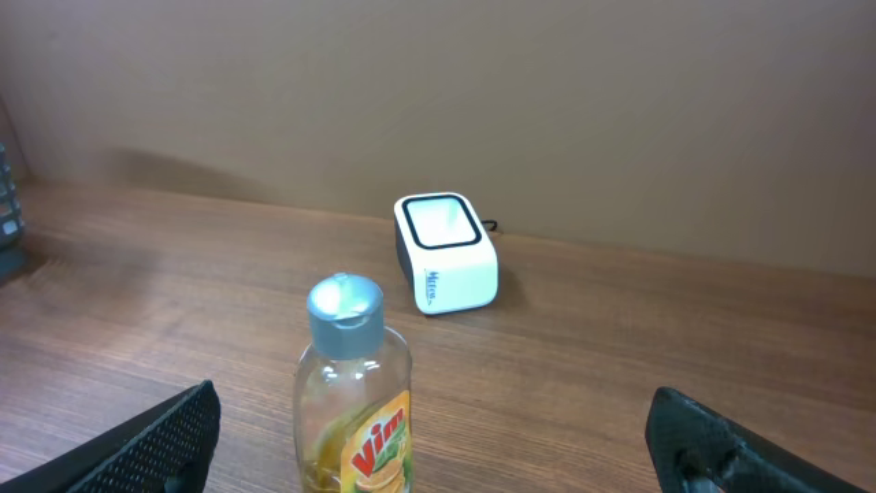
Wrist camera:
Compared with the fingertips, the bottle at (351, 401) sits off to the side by 3.5 centimetres to the left.
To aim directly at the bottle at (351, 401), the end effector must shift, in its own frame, down.
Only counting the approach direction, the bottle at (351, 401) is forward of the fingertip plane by 7.0 centimetres.
